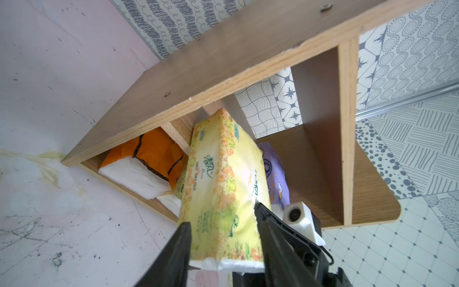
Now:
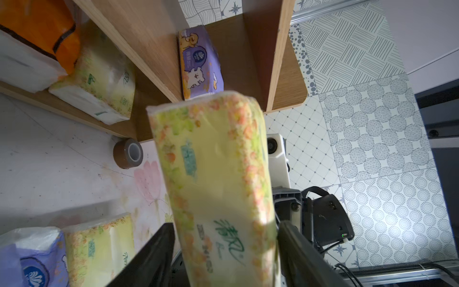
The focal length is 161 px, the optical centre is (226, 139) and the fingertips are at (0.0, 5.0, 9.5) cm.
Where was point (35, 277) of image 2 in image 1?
out of view
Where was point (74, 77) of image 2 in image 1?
[173, 188]
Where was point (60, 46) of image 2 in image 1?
[171, 170]
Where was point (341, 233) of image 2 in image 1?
out of view
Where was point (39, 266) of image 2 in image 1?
out of view
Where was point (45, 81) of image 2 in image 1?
[157, 192]
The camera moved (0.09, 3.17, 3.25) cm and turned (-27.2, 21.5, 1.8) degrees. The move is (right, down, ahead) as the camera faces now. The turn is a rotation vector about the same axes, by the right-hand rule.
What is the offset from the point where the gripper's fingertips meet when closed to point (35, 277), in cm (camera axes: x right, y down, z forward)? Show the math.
In image 1: out of view, so can't triangulate
Depth ≈ 15.3 cm
Right of the camera ≈ -18.2 cm
Down from the camera ≈ 12.3 cm
Offset = (right, down, depth) − fingertips = (-18.2, 12.3, 15.3) − (0.0, 5.0, 9.5) = (-18.2, 7.3, 5.8) cm
Between the fingers? no
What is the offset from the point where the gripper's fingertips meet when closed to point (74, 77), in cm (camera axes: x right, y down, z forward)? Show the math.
In image 1: (173, 188)
Lens distortion: small, but non-square pixels can throw off triangulation
Depth ≈ 20.6 cm
Right of the camera ≈ -19.6 cm
Down from the camera ≈ -7.5 cm
Offset = (right, down, depth) − fingertips = (-19.6, -7.5, 20.6) − (0.0, 5.0, 9.5) = (-19.6, -12.5, 11.1) cm
Between the fingers? no
